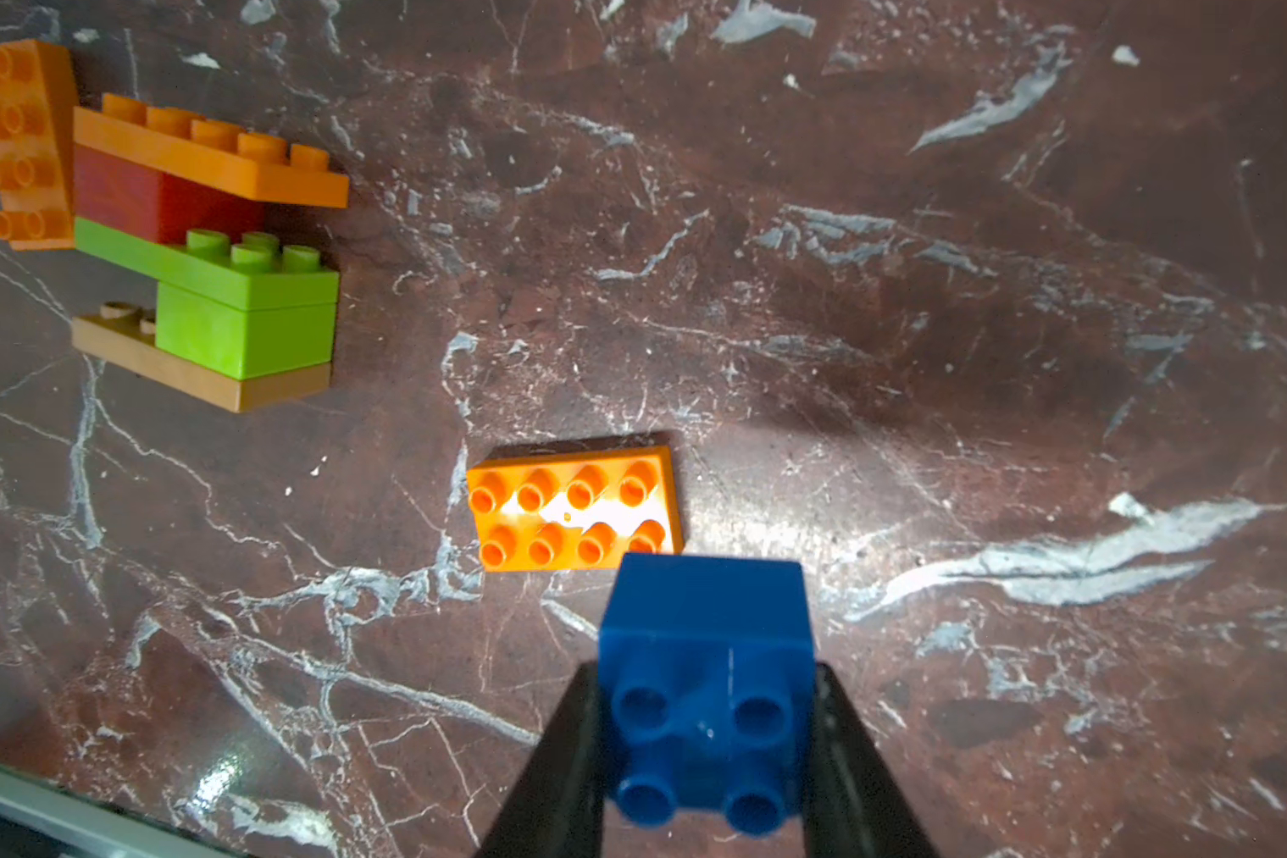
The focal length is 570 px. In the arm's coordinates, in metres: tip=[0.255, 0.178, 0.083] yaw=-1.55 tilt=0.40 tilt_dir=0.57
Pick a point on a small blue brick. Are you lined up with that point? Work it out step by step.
Small blue brick: at (704, 658)
Where the gripper would land: (703, 690)
Gap right in the picture ≈ 0.002 m
Gap up in the picture ≈ 0.012 m
Picture right, in the arm's axes = (cos(yaw), sin(yaw)) = (cos(-1.55), sin(-1.55)) = (0.021, -1.000)
Picture up, in the arm's axes = (-sin(yaw), cos(yaw)) = (1.000, 0.021)
Move = gap right × picture right + gap up × picture up = 0.002 × (0.021, -1.000) + 0.012 × (1.000, 0.021) = (0.012, -0.002) m
New position = tip + move = (0.255, 0.178) + (0.012, -0.002) = (0.267, 0.176) m
Length of the move = √(0.012² + (-0.002)²) = 0.012 m
Lined up (within 0.02 m)? 0.012 < 0.02, so yes
